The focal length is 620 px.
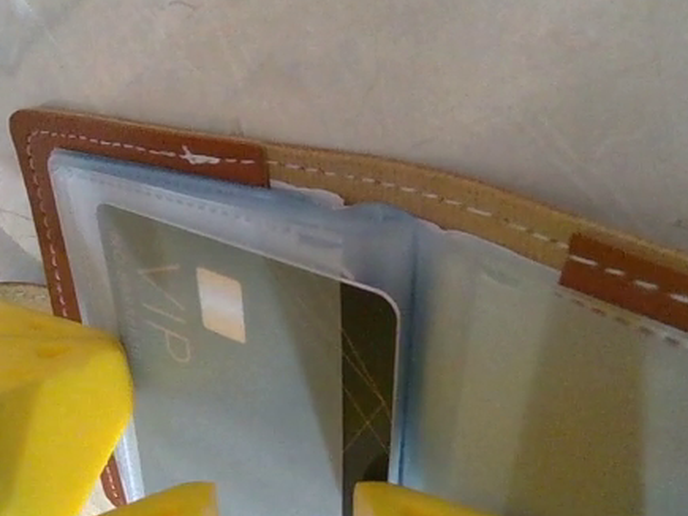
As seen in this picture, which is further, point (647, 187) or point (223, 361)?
point (223, 361)

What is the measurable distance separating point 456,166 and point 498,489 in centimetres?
4.2

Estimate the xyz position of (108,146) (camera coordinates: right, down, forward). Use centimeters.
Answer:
(-3.9, -1.9, 10.1)

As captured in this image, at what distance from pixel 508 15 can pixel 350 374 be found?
4.6 cm

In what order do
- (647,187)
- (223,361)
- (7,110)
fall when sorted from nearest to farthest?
(647,187) → (223,361) → (7,110)

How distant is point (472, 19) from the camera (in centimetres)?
7.0

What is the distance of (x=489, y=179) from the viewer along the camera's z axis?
0.249ft

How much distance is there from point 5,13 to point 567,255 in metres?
0.10

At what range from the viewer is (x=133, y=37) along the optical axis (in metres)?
0.09

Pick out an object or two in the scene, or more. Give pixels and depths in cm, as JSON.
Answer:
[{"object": "pale whitish-blue card", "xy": [238, 404], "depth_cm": 9.7}, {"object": "dark card", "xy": [367, 356], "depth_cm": 8.0}]

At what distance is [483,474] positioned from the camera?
0.08 meters

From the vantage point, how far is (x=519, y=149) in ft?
0.24

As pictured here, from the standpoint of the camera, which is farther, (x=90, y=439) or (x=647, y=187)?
(x=90, y=439)

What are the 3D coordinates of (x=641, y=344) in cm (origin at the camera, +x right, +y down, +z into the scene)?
(3.0, 0.9, 6.5)

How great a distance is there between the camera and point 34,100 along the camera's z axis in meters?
0.11

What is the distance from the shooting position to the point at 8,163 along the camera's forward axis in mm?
123

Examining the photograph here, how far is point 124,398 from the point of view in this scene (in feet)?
0.35

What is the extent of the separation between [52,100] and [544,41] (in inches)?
3.30
